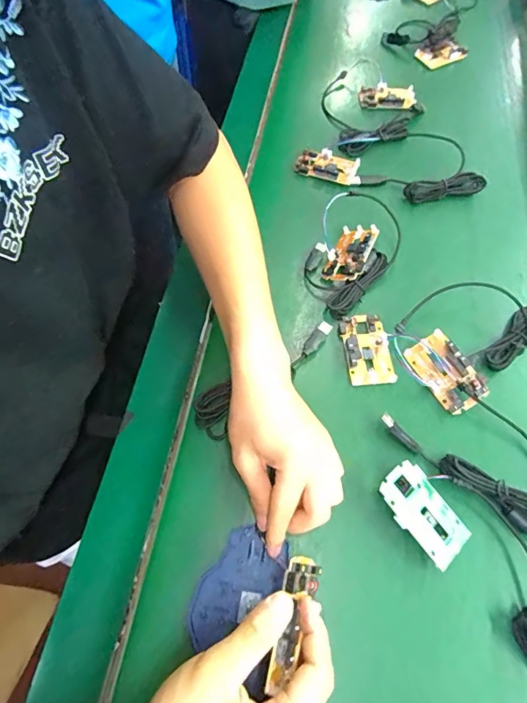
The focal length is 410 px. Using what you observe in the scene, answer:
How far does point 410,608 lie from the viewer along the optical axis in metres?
0.330

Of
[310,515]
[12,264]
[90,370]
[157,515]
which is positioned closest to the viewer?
[12,264]

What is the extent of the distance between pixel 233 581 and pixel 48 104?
14.25 inches

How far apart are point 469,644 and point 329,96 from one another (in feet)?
2.323

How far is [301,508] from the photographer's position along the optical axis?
1.076 ft

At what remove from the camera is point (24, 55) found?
23.3cm

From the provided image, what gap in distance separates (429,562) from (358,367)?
179 mm

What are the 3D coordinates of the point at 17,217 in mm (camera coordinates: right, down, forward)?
(-154, -84, 258)

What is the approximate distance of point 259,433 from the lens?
1.041ft

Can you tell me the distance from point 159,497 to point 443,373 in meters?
0.294

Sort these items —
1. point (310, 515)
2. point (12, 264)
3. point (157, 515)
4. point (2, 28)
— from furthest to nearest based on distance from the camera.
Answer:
1. point (157, 515)
2. point (310, 515)
3. point (12, 264)
4. point (2, 28)

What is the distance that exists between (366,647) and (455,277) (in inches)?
15.14

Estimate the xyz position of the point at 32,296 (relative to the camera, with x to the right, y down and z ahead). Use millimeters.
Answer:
(-165, -40, 295)

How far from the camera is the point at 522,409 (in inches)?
15.74

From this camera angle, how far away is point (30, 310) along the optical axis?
297 mm

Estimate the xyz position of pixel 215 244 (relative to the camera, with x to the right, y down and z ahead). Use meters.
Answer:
(-0.043, -0.097, 0.372)

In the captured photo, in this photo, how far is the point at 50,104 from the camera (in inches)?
10.15

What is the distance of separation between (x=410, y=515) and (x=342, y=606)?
92 mm

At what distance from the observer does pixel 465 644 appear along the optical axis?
0.321 meters

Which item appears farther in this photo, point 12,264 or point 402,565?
point 402,565

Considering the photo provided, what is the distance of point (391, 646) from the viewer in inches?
12.56

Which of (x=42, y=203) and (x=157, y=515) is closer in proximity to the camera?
(x=42, y=203)

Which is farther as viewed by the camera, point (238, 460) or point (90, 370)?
point (90, 370)
